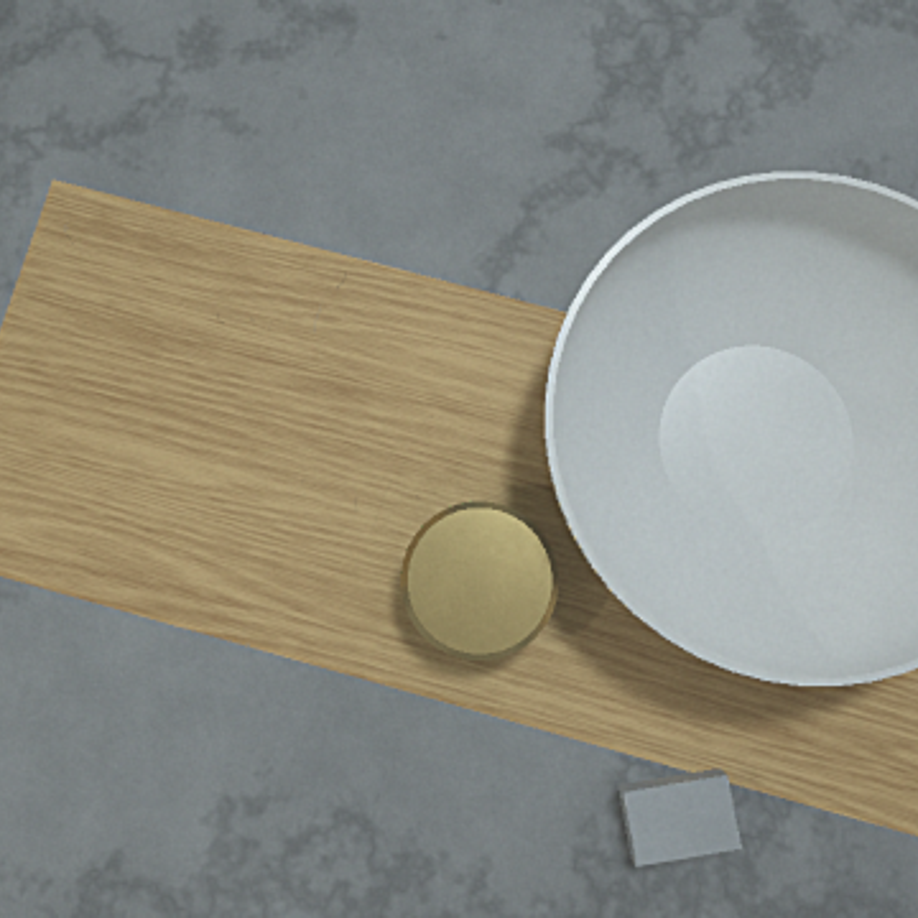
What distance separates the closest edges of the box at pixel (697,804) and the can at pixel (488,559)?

94 millimetres

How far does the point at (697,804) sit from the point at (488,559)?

172 millimetres

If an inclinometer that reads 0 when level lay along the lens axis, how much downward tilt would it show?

83 deg

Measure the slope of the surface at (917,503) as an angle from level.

31 deg

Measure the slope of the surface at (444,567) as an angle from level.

0 deg

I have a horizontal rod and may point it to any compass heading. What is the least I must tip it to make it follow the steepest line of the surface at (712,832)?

0 deg

